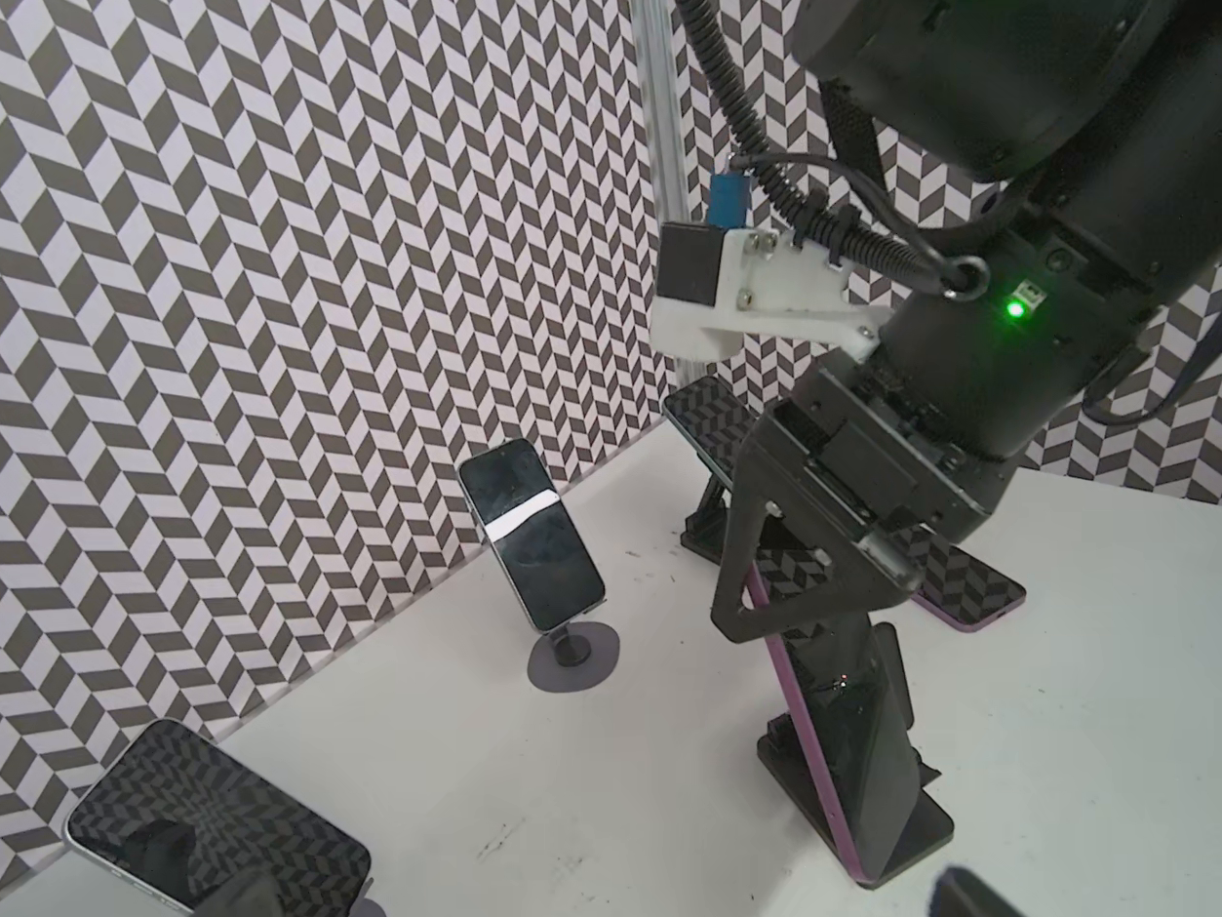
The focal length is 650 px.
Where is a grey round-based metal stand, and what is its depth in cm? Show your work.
Pixel: (574, 653)
Edge pixels: (530, 657), (618, 657)
Size in the image = 618 - 530 = 88 px
Real size ~ 8.0 cm
Distance from the camera = focal length * real size / size in the image = 650 * 8.0 / 88 = 59.1 cm
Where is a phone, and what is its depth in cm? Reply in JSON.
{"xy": [184, 819], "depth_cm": 34.1}
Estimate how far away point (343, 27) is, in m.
0.558
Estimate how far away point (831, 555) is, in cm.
20.7
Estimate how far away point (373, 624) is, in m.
0.720
